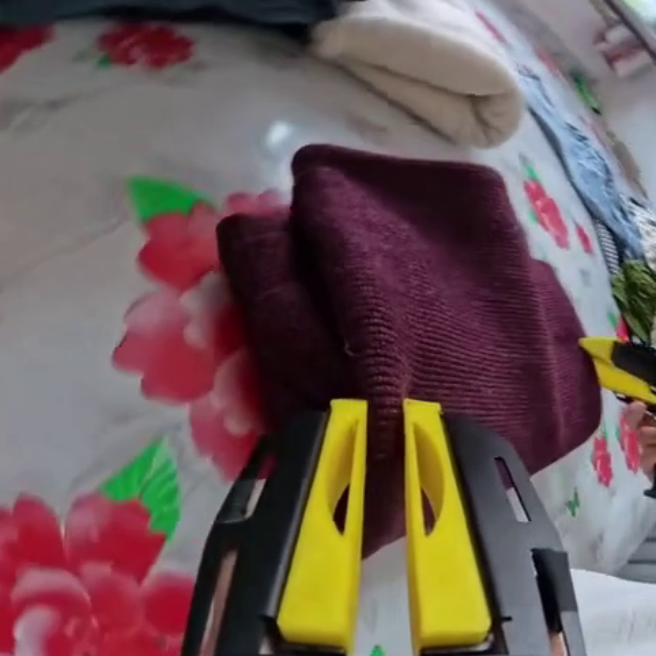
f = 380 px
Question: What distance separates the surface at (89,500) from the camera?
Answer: Its depth is about 196 mm.

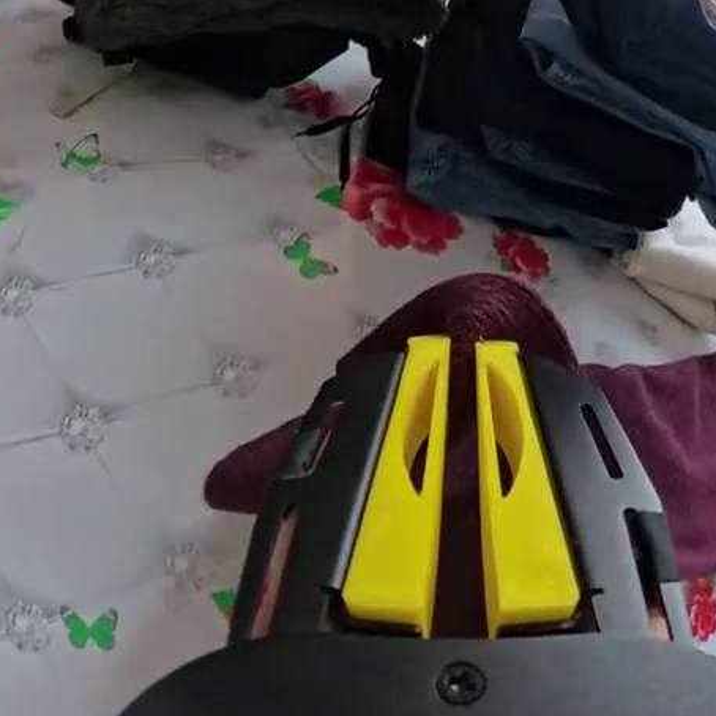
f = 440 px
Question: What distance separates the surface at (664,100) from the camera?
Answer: Its depth is about 296 mm.

